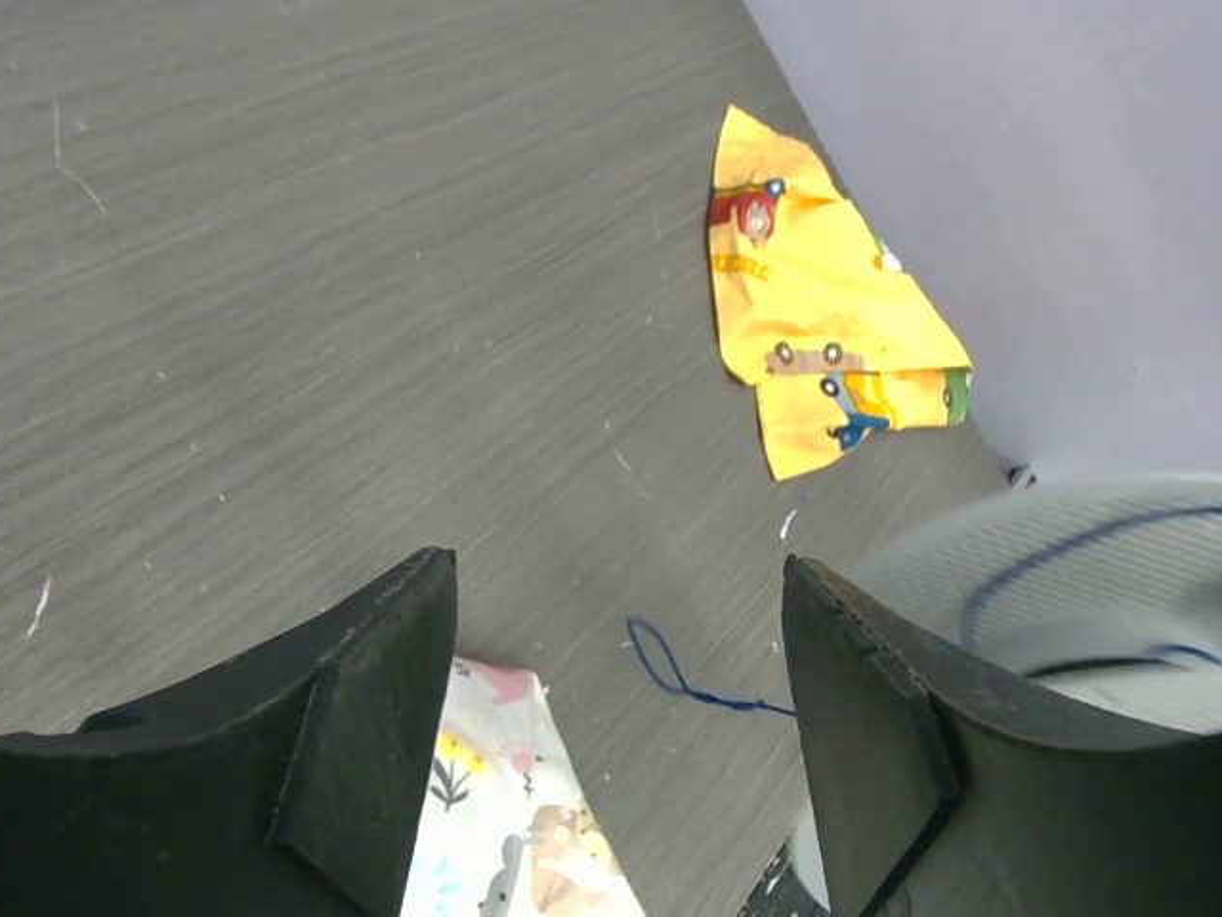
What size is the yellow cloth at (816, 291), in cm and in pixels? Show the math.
Actual size ~ 28.3 cm
Edge pixels: (738, 109), (876, 428)
Apparent size = sqrt((876 - 738)**2 + (428 - 109)**2) = 348 px
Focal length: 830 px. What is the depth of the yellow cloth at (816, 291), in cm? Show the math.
Distance = focal length * actual size / apparent size = 830 * 28.3 / 348 = 67.5 cm
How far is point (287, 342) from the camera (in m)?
0.421
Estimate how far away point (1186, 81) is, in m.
0.580
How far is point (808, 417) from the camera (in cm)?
63.3
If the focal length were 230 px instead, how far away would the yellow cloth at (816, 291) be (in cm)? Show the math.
Distance = focal length * actual size / apparent size = 230 * 28.3 / 348 = 18.7 cm
